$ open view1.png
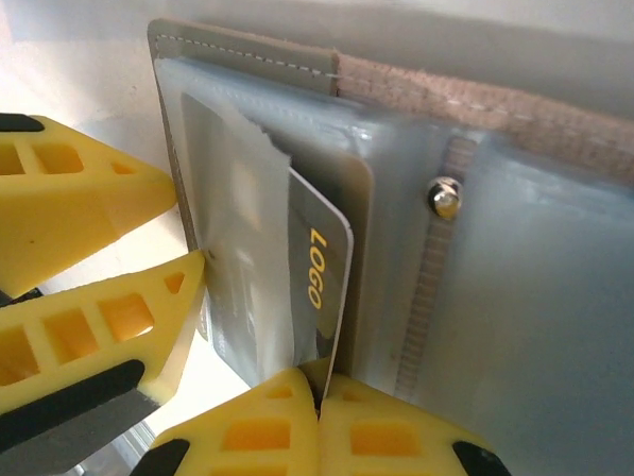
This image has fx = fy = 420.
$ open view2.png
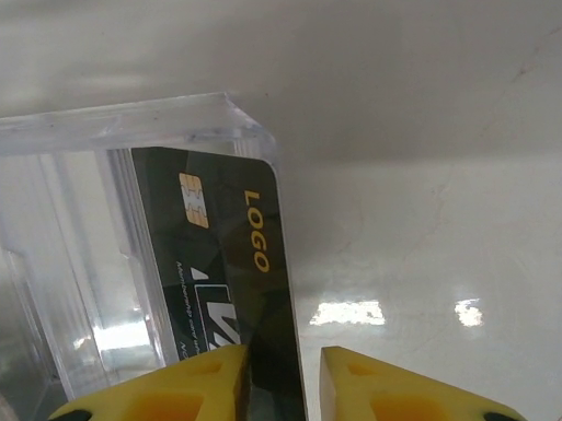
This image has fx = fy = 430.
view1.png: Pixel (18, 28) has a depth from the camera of 17 centimeters.
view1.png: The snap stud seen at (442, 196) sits 7 centimeters from the camera.
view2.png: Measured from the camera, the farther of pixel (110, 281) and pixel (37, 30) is pixel (110, 281).
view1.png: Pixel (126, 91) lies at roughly 13 centimeters from the camera.
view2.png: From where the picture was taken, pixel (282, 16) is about 12 centimeters away.
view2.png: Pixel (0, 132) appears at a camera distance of 14 centimeters.
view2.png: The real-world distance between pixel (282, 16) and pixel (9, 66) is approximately 9 centimeters.
